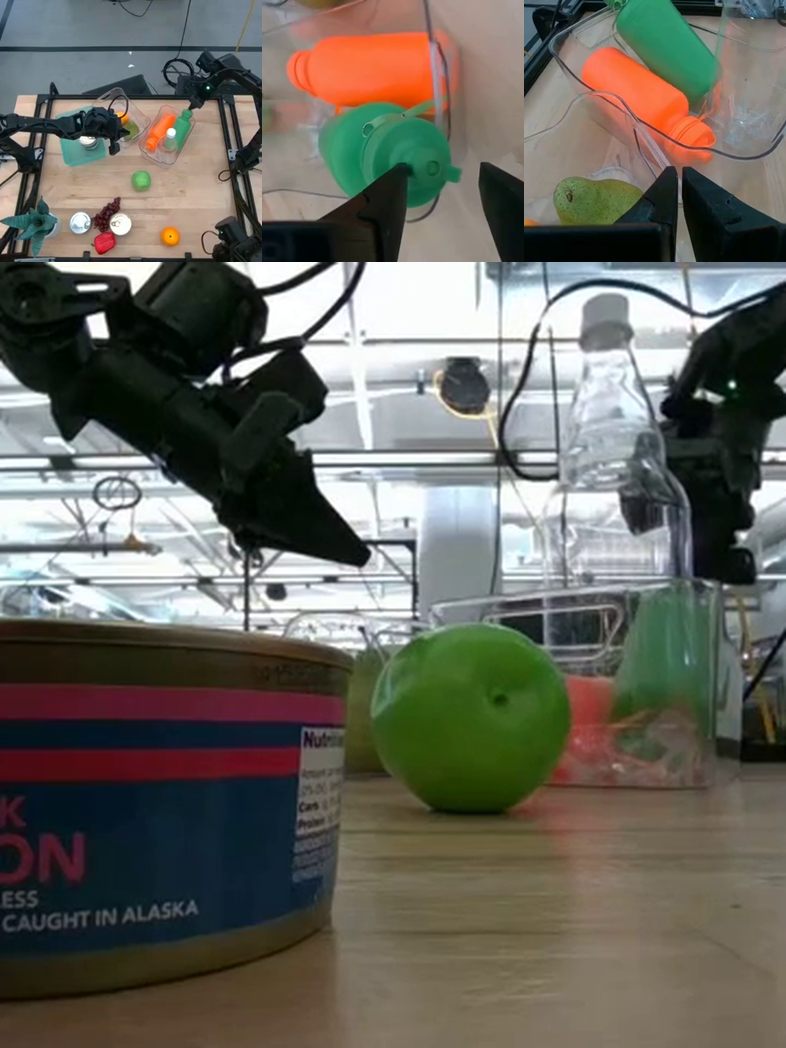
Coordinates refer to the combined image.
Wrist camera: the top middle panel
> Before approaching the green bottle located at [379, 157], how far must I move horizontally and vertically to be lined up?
left 3.0 centimetres / up 0.6 centimetres
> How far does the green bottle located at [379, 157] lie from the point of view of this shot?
11.0 centimetres
